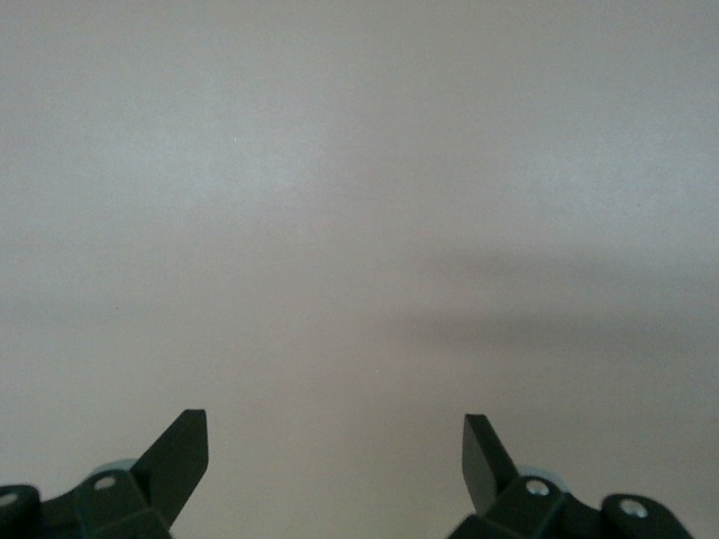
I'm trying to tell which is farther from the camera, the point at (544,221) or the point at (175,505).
point at (544,221)
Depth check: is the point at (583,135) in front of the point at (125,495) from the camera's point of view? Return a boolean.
false
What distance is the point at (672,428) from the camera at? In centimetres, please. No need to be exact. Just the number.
59
